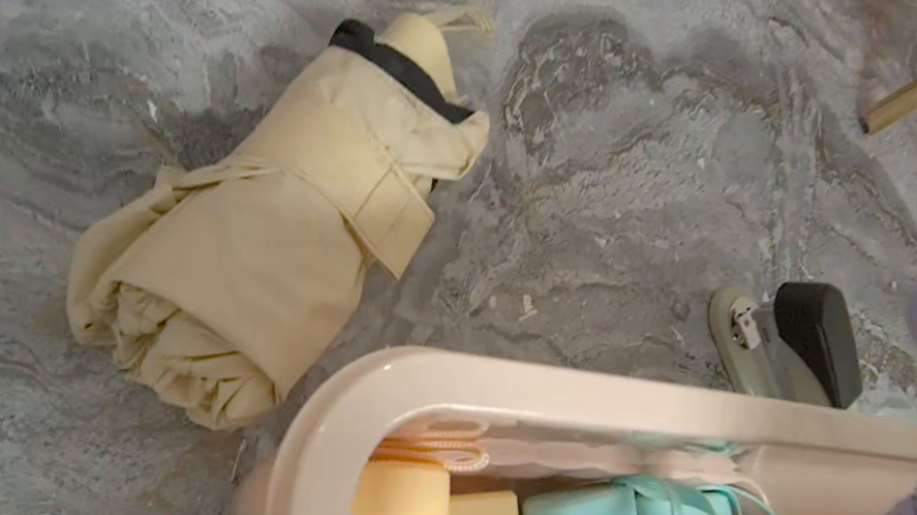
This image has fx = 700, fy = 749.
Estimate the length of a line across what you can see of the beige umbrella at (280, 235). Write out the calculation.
Real size ≈ 14.8 cm
Edges: (119, 366), (457, 94)
Size in the image = sqrt((457 - 119)^2 + (366 - 94)^2) = 434 px
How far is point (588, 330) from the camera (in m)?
0.346
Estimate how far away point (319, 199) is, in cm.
22.9
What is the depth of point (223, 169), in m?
0.228
